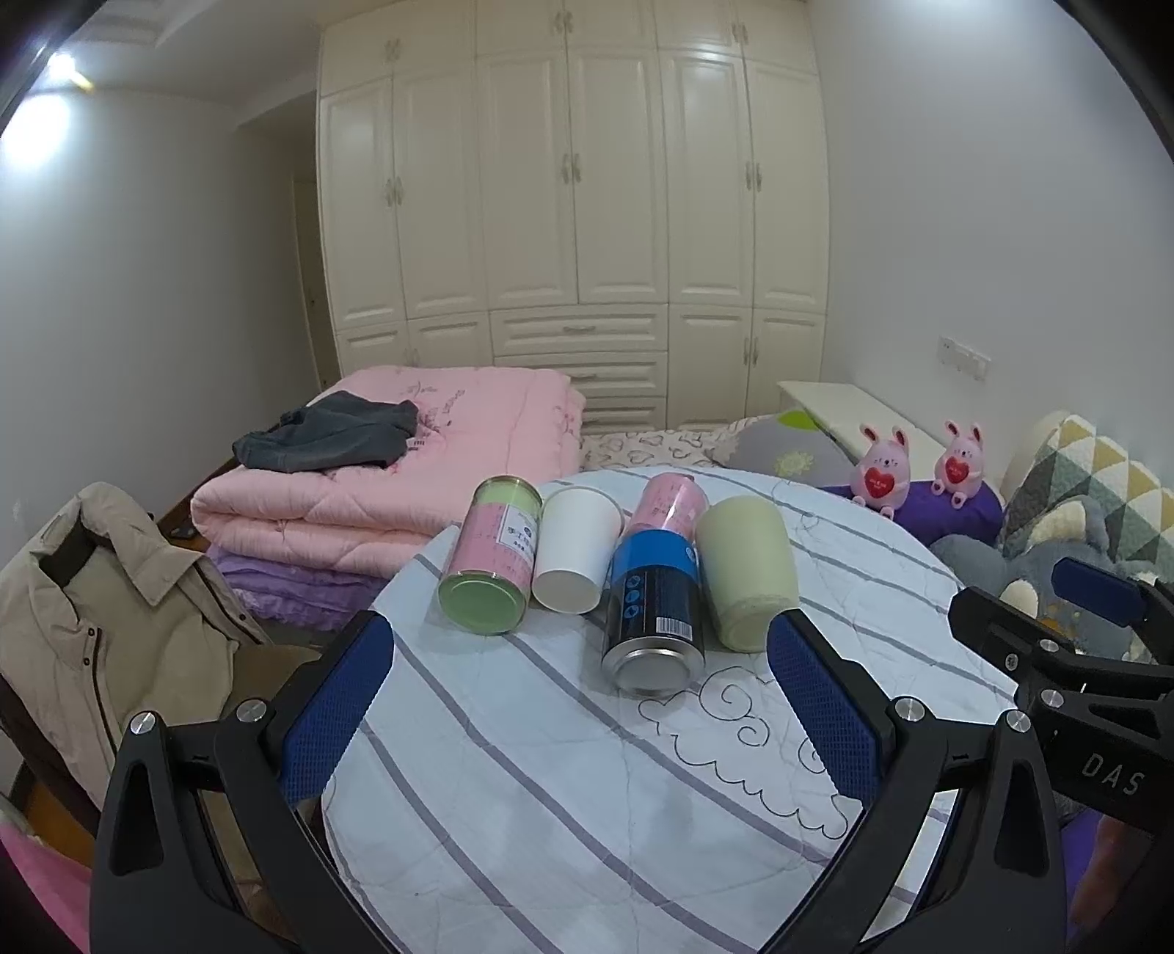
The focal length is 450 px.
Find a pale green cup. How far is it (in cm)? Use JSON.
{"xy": [745, 572], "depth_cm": 29.8}
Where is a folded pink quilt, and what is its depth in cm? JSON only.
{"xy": [412, 471], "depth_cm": 92.2}
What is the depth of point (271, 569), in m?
0.90
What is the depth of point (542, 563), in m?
0.33
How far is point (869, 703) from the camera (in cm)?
6.6
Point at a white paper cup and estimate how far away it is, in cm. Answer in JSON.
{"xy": [576, 550], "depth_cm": 33.7}
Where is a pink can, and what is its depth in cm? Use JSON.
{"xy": [668, 501], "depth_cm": 37.8}
